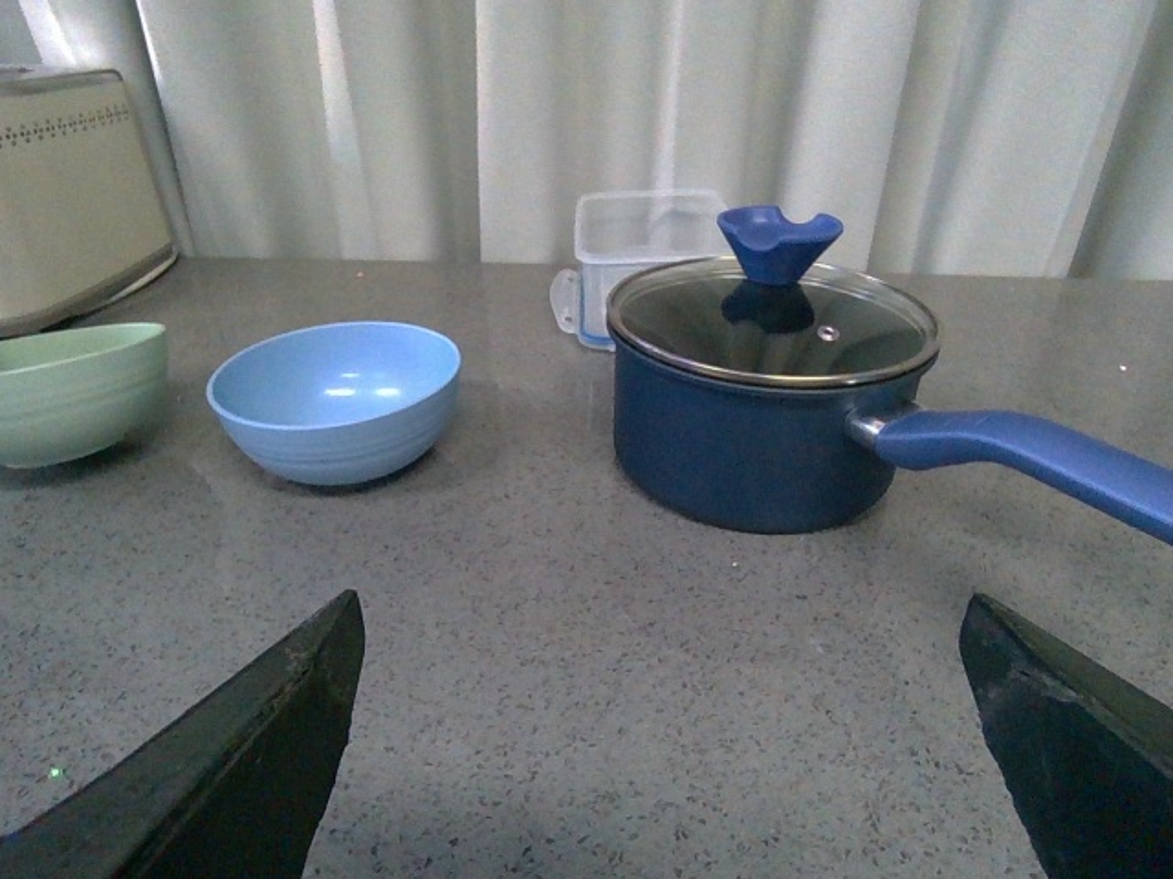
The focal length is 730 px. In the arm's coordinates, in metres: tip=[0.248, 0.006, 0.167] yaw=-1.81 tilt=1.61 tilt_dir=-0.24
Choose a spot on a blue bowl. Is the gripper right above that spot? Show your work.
Blue bowl: pixel (336, 403)
Going straight down, the gripper lands: below the image
Error right in the image ~ -0.169 m
Error up in the image ~ 0.337 m
Image right, in the arm's axes = (cos(yaw), sin(yaw)) = (cos(-1.81), sin(-1.81)) = (-0.237, -0.972)
Image up, in the arm's axes = (-sin(yaw), cos(yaw)) = (0.972, -0.237)
Move = error right * image right + error up * image up = -0.169 * (-0.237, -0.972) + 0.337 * (0.972, -0.237) = (0.368, 0.084) m
Goal = tip + move = (0.248, 0.006) + (0.368, 0.084) = (0.616, 0.090) m
Distance to move = sqrt(0.368**2 + 0.084**2) = 0.377 m
Lined up (within 0.02 m)? 0.377 >= 0.02, so no
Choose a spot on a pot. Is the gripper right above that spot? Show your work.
Pot: pixel (752, 392)
Going straight down, the gripper lands: below the image
Error right in the image ~ 0.061 m
Error up in the image ~ 0.214 m
Image right, in the arm's axes = (cos(yaw), sin(yaw)) = (cos(-1.81), sin(-1.81)) = (-0.237, -0.972)
Image up, in the arm's axes = (-sin(yaw), cos(yaw)) = (0.972, -0.237)
Move = error right * image right + error up * image up = 0.061 * (-0.237, -0.972) + 0.214 * (0.972, -0.237) = (0.194, -0.110) m
Goal = tip + move = (0.248, 0.006) + (0.194, -0.110) = (0.442, -0.104) m
Distance to move = sqrt(0.194**2 + (-0.110)**2) = 0.223 m
Lined up (within 0.02 m)? 0.223 >= 0.02, so no
